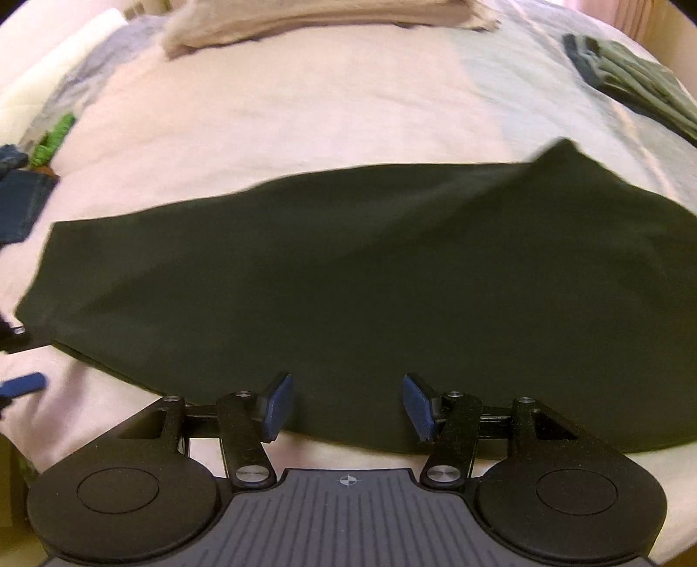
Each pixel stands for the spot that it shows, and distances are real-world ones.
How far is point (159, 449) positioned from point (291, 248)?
16.8cm

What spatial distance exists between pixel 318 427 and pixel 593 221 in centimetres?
26.0

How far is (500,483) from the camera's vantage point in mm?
51

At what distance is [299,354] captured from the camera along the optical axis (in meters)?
0.186

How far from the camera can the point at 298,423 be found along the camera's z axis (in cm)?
17.0

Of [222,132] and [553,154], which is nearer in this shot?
[553,154]

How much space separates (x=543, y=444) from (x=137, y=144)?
516 mm

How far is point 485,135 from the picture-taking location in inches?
10.52

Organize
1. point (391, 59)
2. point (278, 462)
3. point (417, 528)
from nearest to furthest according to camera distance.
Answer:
point (417, 528) → point (278, 462) → point (391, 59)

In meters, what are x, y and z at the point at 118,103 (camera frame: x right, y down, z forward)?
(-0.441, -0.402, 0.460)

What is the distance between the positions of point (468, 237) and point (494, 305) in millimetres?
51

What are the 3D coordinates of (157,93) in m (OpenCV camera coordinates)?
(-0.319, -0.372, 0.434)

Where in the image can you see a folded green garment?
[640,74]

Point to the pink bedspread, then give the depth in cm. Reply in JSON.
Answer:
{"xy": [306, 109], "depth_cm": 32.5}

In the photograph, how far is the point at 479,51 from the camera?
0.371m

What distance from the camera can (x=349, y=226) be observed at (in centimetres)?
21.3

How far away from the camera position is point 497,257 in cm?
19.3

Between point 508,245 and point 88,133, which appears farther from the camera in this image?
point 88,133

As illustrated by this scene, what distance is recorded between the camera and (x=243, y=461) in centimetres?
6.3
